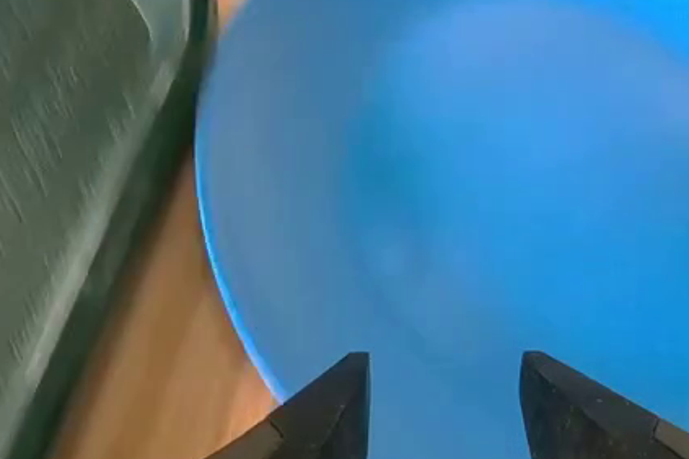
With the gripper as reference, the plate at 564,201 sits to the right.
